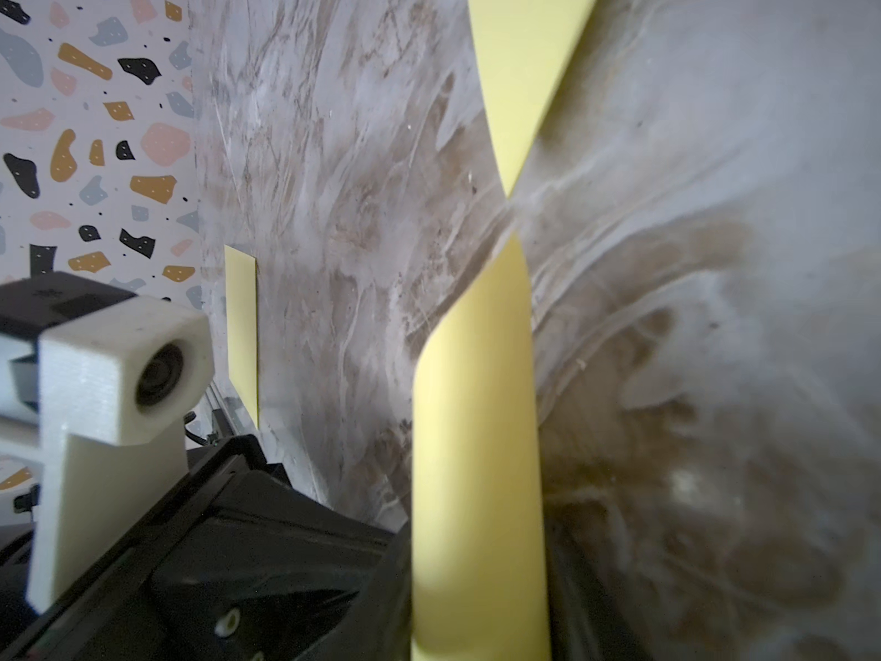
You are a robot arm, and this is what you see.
Q1. how far sideways is the yellow paper at (x=527, y=31) from the tool tip
(in millimetres) Tell me briefly.
A1. Best guess: 8 millimetres to the right.

Q2. How much does the wrist need to advance for the fingertips to be even with the yellow paper at (x=527, y=31) in millimetres? Tell me briefly.
A2. 31 millimetres in the pointing direction.

Q3. How far should the fingers shift up or down, in the wrist frame, to be in line with the yellow paper at (x=527, y=31) in millimetres? Answer in a sentence.
A3. Nudge it 104 millimetres up.

